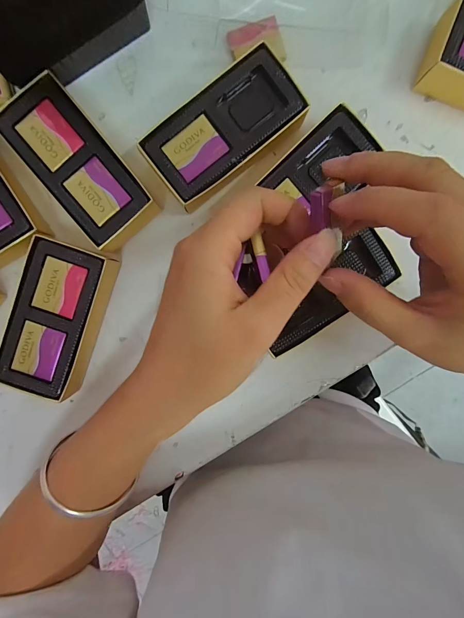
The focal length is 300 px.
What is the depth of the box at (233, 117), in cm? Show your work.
Edges: (161, 179), (290, 76)
Real size ≈ 12.5 cm
Size in pixels = √((290 − 161)² + (179 − 76)²) = 165 px
Distance = focal length × real size / size in pixels = 300 × 12.5 / 165 = 22.7 cm
